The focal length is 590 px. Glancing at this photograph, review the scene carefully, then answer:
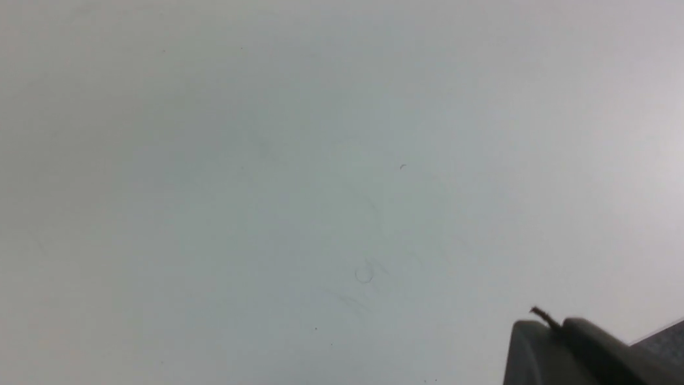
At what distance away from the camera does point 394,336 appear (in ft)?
1.045

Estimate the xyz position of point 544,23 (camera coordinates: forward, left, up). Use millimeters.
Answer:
(383, -128, 107)

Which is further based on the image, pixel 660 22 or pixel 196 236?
pixel 660 22

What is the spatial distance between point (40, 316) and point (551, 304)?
0.274 metres

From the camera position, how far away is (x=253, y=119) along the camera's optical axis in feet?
1.082

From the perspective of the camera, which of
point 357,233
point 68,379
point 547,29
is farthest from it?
point 547,29

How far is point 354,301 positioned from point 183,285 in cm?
9.1

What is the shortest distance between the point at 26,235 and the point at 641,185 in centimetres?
35.2

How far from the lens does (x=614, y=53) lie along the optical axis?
0.388 m

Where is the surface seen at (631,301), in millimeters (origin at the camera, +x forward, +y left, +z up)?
(353, -171, -65)

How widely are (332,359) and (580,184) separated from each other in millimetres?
183

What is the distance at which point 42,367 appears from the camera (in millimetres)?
281

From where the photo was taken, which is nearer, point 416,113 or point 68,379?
point 68,379

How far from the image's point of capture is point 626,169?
37.1cm

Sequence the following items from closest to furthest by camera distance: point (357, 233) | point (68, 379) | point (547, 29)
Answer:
point (68, 379), point (357, 233), point (547, 29)

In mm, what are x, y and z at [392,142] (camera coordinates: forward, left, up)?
(343, -29, 29)

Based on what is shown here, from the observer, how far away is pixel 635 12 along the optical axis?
1.310 feet

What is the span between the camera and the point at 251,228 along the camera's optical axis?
31.6 centimetres

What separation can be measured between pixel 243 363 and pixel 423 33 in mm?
219

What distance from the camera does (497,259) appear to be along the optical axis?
0.341 m

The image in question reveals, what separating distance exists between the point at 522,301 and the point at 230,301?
165 mm

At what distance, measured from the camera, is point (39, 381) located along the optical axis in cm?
27.9
